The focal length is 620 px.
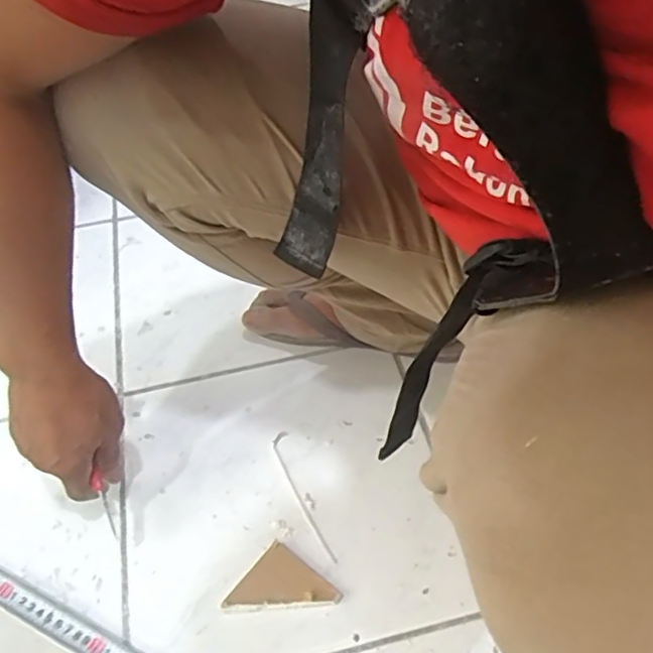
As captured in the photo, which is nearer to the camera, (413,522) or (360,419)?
(413,522)

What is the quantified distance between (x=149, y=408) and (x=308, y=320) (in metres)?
0.190

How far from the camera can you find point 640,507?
17.1 centimetres

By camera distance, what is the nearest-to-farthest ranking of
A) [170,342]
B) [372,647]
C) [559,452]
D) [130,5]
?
1. [559,452]
2. [130,5]
3. [372,647]
4. [170,342]

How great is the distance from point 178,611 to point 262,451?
15.7 cm

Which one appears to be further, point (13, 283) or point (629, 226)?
point (13, 283)

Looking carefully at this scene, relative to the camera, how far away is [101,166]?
0.379 meters

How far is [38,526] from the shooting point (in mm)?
560

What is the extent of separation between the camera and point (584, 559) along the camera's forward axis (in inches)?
6.92

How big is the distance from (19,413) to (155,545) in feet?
0.544

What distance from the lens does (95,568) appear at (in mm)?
536

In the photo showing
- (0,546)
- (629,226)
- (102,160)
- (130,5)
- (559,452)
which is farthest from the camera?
(0,546)

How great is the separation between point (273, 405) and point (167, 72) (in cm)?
36.1

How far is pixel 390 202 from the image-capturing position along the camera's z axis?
413mm

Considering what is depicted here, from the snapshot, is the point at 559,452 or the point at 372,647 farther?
the point at 372,647

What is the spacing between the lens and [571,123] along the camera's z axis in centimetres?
20.0

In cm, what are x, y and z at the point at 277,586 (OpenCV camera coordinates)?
(-4.0, 21.5, 50.9)

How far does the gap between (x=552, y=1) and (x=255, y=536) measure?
477 mm

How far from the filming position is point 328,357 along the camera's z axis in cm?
66.8

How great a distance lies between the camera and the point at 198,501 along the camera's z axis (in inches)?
22.42

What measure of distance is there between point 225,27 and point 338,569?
42.5cm

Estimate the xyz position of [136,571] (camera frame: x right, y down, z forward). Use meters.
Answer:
(-0.164, 0.212, 0.532)

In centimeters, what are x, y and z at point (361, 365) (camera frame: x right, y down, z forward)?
(3.7, 4.2, 66.1)
